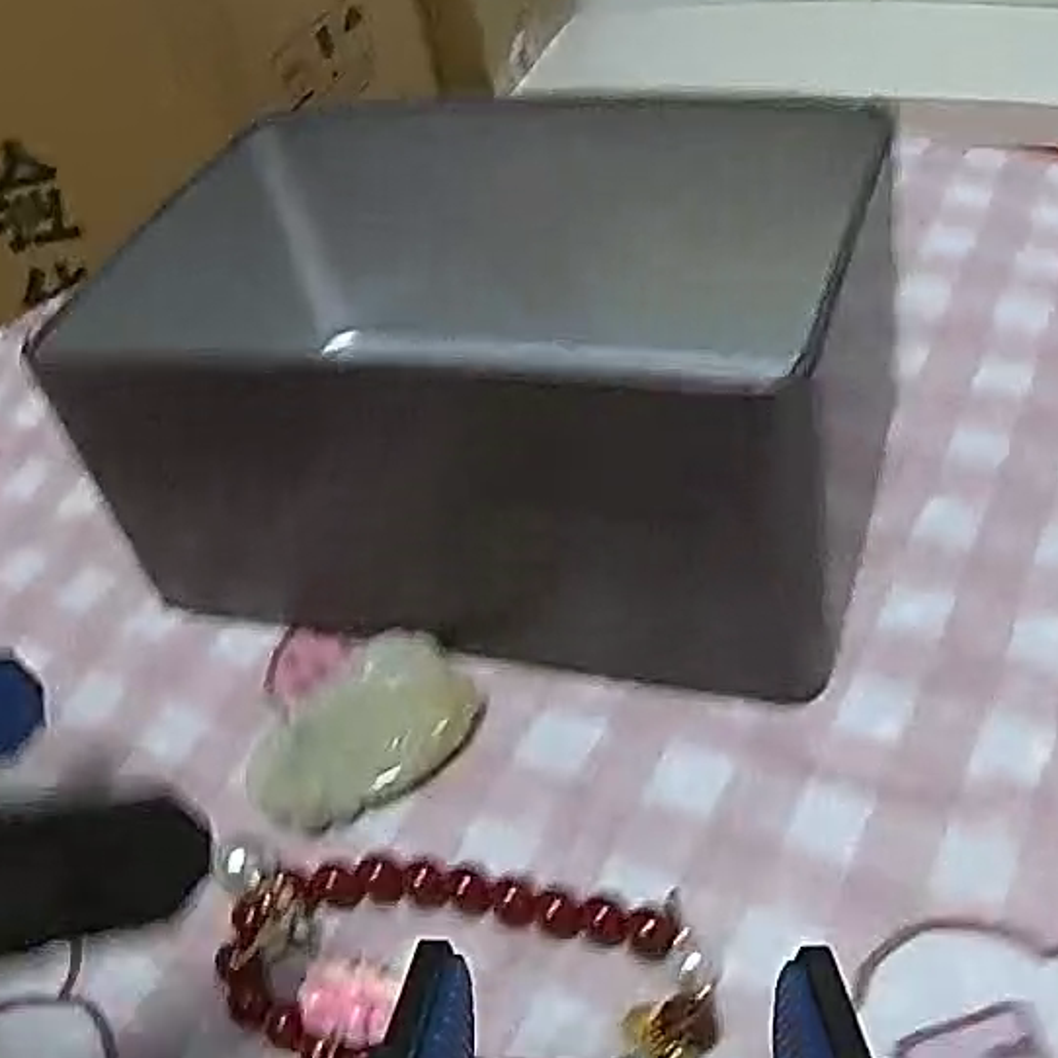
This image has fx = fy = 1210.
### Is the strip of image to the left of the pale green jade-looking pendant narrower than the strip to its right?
yes

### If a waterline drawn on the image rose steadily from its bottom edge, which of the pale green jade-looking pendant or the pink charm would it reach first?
the pink charm

